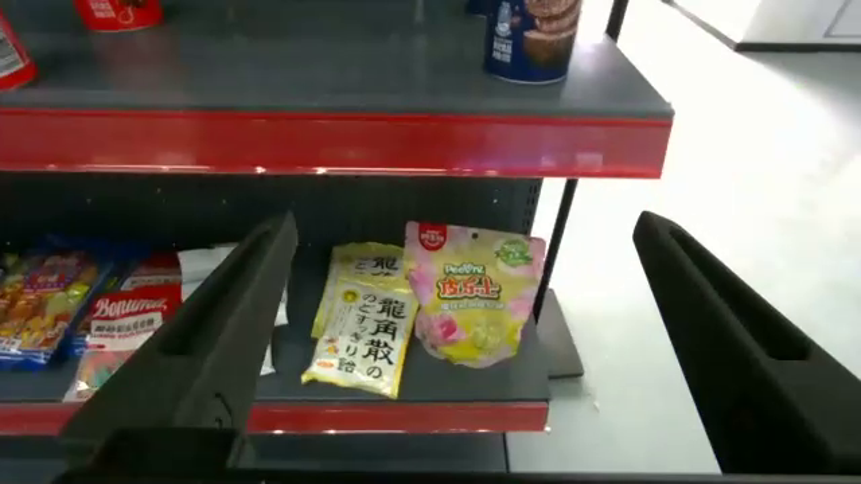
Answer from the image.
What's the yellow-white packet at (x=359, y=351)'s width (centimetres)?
11.7 centimetres
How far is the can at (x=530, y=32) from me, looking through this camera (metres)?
0.295 metres
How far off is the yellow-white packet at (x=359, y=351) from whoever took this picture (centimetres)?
61.0 centimetres
